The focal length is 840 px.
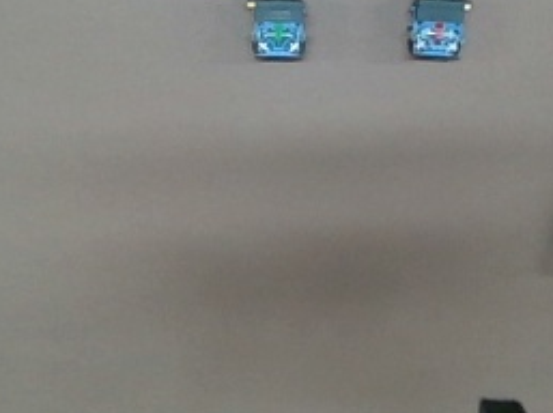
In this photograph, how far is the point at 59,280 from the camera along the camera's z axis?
641 millimetres

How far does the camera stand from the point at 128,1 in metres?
0.583

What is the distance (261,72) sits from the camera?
23.37 inches

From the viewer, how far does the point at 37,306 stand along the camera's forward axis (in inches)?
25.49

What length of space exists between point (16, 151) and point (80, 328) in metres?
0.143

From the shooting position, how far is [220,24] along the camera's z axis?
1.921ft

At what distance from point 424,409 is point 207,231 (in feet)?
0.715

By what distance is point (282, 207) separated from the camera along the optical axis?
24.41 inches

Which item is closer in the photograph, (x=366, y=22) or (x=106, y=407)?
(x=366, y=22)

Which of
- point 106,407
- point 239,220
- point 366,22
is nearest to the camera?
point 366,22

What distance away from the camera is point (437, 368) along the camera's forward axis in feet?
2.131

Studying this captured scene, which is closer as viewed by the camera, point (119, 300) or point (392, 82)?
point (392, 82)

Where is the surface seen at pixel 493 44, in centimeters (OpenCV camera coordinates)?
(15.5, -11.6, 58.2)

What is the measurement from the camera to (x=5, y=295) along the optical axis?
2.120 ft

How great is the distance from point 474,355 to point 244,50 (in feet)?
0.950

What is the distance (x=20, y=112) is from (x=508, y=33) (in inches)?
14.08

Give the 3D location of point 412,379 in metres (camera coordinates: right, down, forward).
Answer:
(0.104, 0.131, 0.653)

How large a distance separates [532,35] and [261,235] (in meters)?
0.245

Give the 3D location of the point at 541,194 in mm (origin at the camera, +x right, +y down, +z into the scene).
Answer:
(195, -9, 610)

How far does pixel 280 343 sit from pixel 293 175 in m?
0.131

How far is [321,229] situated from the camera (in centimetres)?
62.3

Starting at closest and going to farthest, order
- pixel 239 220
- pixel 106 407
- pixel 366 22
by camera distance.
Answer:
1. pixel 366 22
2. pixel 239 220
3. pixel 106 407

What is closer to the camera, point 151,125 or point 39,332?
point 151,125
